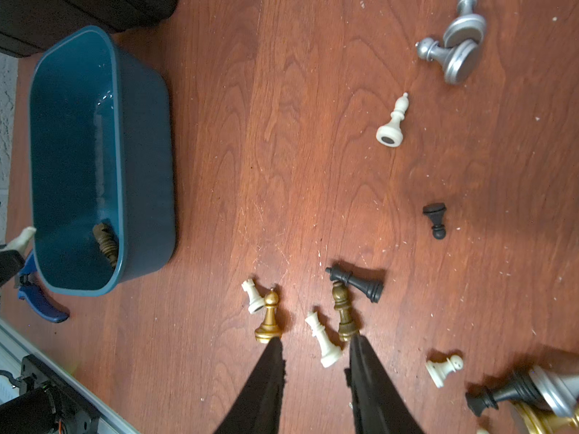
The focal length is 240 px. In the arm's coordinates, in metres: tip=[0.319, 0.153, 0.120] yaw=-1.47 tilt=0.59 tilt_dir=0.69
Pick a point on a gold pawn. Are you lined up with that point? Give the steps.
Gold pawn: at (269, 319)
Spot straight below the gripper: (366, 286)
Gap right in the image ≈ -0.089 m
Gap up in the image ≈ -0.037 m
Image right, in the arm's axes = (cos(yaw), sin(yaw)) = (cos(-1.47), sin(-1.47)) = (0.101, -0.995)
Image up, in the arm's axes = (-sin(yaw), cos(yaw)) = (0.995, 0.101)
Move = gap right · image right + gap up · image up = -0.089 · (0.101, -0.995) + (-0.037) · (0.995, 0.101) = (-0.046, 0.085) m
Target = tip + move = (0.319, 0.153) + (-0.046, 0.085) = (0.273, 0.238) m
Length of the move = √((-0.046)² + 0.085²) = 0.097 m
Lined up (within 0.02 m)? 0.097 ≥ 0.02, so no
